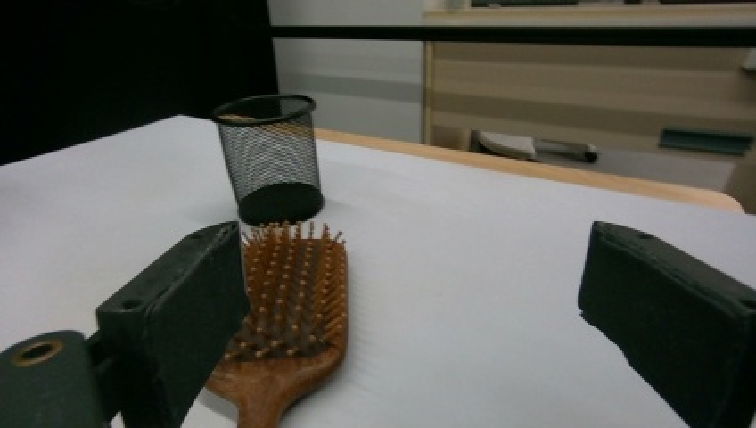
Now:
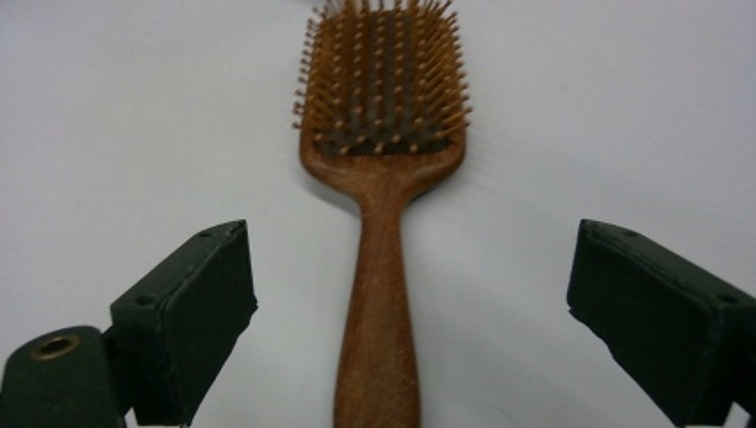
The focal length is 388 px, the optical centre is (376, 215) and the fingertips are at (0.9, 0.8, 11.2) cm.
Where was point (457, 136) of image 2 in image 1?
[337, 339]
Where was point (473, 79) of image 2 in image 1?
[363, 290]
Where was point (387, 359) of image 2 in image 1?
out of view
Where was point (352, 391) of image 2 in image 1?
out of view
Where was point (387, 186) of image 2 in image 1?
[267, 389]
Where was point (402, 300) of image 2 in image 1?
out of view
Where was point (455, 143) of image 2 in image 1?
[334, 346]
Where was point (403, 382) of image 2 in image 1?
out of view
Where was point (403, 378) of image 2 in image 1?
out of view
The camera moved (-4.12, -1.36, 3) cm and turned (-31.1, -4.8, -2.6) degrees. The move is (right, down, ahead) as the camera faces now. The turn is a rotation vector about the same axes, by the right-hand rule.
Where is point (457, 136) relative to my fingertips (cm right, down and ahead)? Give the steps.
Match in image 1: (337, 339)
Lens distortion: small
Corrected for the turn = (337, 339) rotated by (31.1, 4.8, 2.6) degrees = (370, 121)
Parallax in x = 370 - 457 = -87 px
Pixels from centre = 370 - 376 = -6 px
Depth = (focal length * move right - pixels from centre * move ahead) / parallax = (388 * (-4.12) - (-6) * 3) / (-87) = (-1598.56 - (-18)) / (-87) = -1580.56 / (-87) = 18.2 cm
Right of the camera = (x - centre x) * depth / focal length = (457 - 376) * 18.2 / 388 = 3.8 cm
Down from the camera = (y - centre y) * depth / focal length = (136 - 215) * 18.2 / 388 = -3.7 cm
Offset = (right, down, depth) - fingertips = (3.8, -3.7, 18.2) - (0.9, 0.8, 11.2) = (2.9, -4.5, 7.0) cm
Would the fingertips close on that exact spot? no
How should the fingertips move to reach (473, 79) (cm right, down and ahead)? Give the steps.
Match in image 1: (363, 290)
Lens distortion: small
Corrected for the turn = (363, 290) rotated by (31.1, 4.8, 2.6) degrees = (398, 73)
Parallax in x = 398 - 473 = -75 px
Pixels from centre = 398 - 376 = 22 px
Depth = (focal length * move right - pixels from centre * move ahead) / parallax = (388 * (-4.12) - 22 * 3) / (-75) = (-1598.56 - 66) / (-75) = -1664.56 / (-75) = 22.2 cm
Right of the camera = (x - centre x) * depth / focal length = (473 - 376) * 22.2 / 388 = 5.5 cm
Down from the camera = (y - centre y) * depth / focal length = (79 - 215) * 22.2 / 388 = -7.8 cm
Offset = (right, down, depth) - fingertips = (5.5, -7.8, 22.2) - (0.9, 0.8, 11.2) = (4.6, -8.6, 11.0) cm
Would the fingertips close on that exact spot? no
